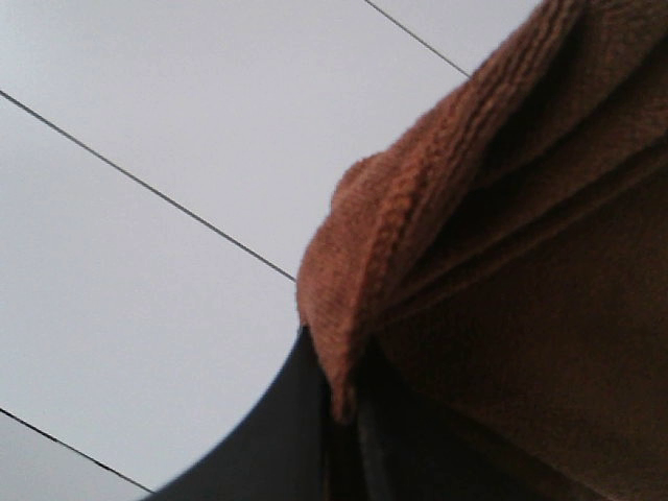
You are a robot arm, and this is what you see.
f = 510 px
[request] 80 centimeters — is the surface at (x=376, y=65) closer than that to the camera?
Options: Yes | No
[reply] Yes
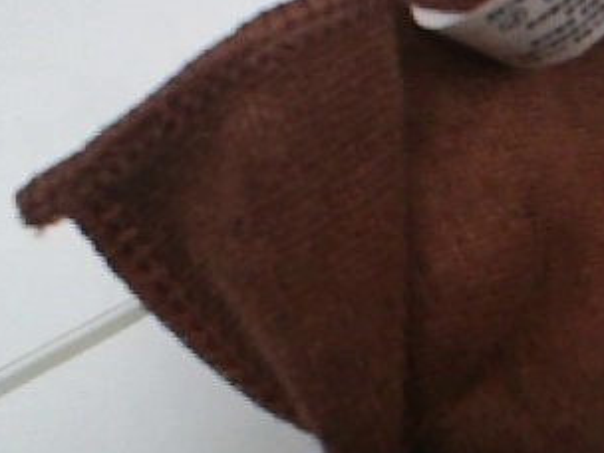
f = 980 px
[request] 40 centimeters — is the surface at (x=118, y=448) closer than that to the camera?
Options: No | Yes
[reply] Yes
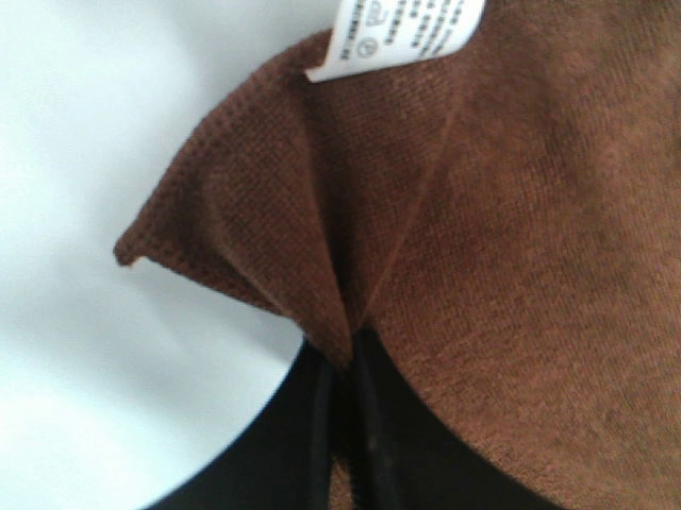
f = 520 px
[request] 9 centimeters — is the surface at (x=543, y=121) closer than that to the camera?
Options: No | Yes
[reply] No
